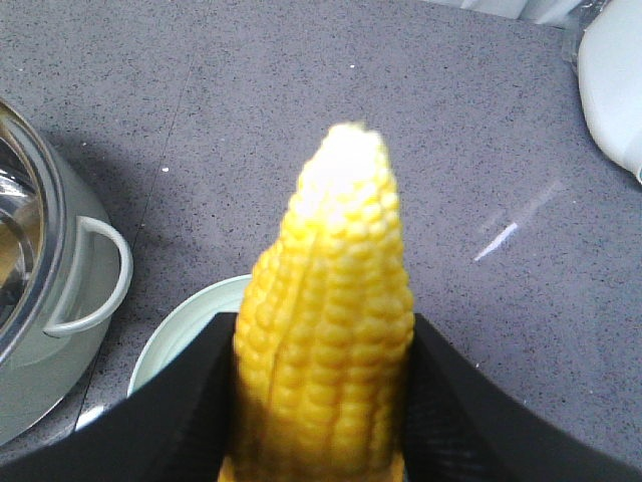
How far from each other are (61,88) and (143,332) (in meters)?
0.256

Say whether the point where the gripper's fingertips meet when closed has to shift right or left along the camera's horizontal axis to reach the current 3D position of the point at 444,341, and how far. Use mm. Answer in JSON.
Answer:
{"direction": "right", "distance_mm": 26}

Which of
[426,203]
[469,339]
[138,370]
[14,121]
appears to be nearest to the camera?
[14,121]

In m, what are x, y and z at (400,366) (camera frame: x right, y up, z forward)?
(0.016, -0.028, 0.099)

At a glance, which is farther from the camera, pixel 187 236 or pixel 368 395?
pixel 187 236

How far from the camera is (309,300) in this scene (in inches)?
3.61

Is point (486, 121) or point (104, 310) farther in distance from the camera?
point (486, 121)

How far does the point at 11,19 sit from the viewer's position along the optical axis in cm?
50.6

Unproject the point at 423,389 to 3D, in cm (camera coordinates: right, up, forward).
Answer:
(1.9, -3.0, 9.3)

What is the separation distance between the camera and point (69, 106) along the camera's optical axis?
1.552 feet

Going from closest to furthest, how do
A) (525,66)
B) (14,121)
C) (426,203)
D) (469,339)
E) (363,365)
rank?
1. (363,365)
2. (14,121)
3. (469,339)
4. (426,203)
5. (525,66)

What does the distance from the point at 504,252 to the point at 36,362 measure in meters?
0.381

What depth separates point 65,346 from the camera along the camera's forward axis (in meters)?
0.344

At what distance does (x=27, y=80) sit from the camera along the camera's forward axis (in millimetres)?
480

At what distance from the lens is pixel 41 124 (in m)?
0.463

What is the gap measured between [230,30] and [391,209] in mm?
491

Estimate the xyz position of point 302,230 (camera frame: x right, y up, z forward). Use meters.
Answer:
(-0.003, -0.001, 0.095)

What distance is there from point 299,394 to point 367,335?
0.65 inches

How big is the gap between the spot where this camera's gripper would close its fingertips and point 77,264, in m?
0.240

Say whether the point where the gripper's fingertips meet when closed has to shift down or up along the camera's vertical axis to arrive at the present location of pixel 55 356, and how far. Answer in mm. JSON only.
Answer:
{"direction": "down", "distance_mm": 59}

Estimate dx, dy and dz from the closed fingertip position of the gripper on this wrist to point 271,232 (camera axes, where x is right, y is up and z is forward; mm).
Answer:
(-43, 24, 319)

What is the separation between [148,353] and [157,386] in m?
0.328

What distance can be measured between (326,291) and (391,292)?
0.013 m

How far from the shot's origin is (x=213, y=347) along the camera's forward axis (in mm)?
95

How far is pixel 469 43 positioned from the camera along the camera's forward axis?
21.88 inches

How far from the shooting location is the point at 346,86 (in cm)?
51.5
